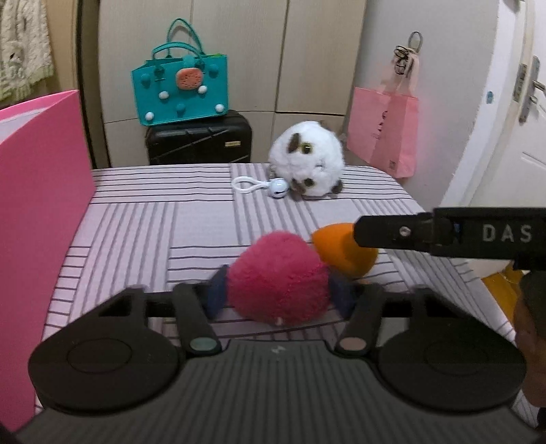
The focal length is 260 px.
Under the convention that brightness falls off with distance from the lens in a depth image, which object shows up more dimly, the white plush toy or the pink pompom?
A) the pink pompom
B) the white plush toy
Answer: B)
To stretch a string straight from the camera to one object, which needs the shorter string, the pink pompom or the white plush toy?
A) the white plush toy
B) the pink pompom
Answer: B)
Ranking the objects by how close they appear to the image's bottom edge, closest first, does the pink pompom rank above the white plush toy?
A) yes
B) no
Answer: A)
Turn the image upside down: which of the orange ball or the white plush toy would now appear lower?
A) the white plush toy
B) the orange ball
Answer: A)
